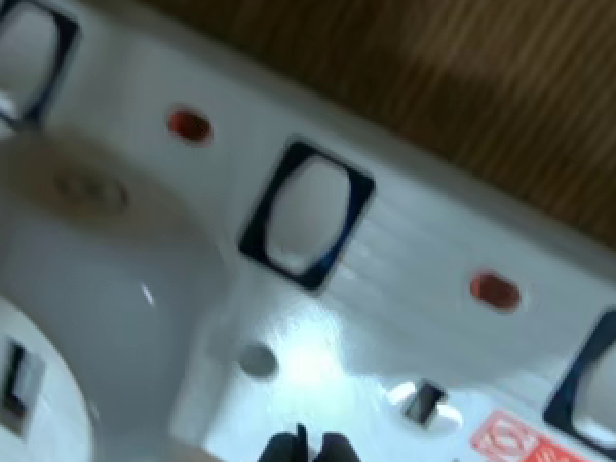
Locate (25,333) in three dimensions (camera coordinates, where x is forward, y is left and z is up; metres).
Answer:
(0.083, 0.035, -0.013)

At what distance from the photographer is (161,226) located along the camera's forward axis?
9.9 cm

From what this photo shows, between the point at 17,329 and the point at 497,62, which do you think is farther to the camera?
the point at 497,62

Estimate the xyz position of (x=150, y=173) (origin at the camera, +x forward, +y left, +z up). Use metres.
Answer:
(0.110, 0.026, 0.010)

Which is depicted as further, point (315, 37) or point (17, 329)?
point (315, 37)

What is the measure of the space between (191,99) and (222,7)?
2.4cm

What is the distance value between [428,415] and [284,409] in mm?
25

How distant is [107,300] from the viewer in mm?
85

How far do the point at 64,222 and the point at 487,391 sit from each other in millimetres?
69

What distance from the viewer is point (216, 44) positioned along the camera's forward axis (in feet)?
0.395

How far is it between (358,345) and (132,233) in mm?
41

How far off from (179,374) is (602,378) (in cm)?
6.4

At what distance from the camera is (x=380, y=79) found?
0.117 meters

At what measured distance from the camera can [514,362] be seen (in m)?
0.104

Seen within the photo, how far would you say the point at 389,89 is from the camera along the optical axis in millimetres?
118

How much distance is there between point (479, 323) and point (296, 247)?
0.031 meters

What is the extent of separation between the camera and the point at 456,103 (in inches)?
4.54

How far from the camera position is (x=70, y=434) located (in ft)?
0.287

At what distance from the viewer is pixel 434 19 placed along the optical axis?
0.364 ft

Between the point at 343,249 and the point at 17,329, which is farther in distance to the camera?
the point at 343,249

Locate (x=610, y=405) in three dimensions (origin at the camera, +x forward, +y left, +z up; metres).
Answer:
(0.103, -0.047, -0.027)
